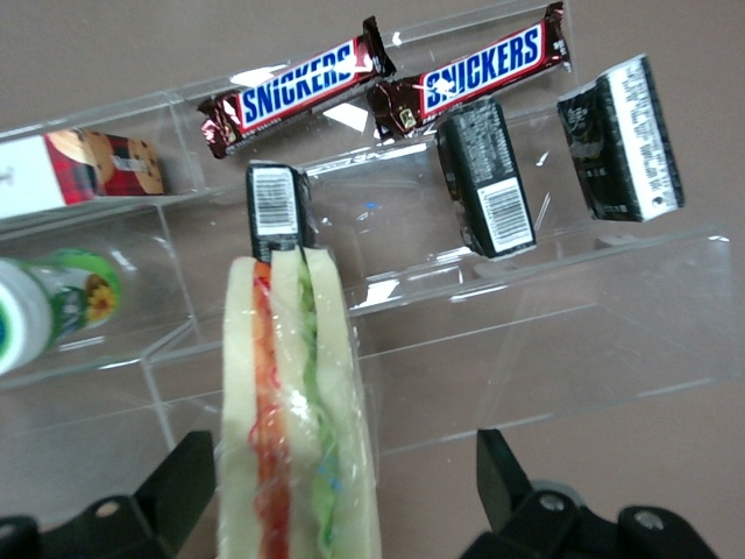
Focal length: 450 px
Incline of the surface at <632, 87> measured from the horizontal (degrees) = 0
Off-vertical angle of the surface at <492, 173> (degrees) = 87
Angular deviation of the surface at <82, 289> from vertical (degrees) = 3
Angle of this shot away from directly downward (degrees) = 9
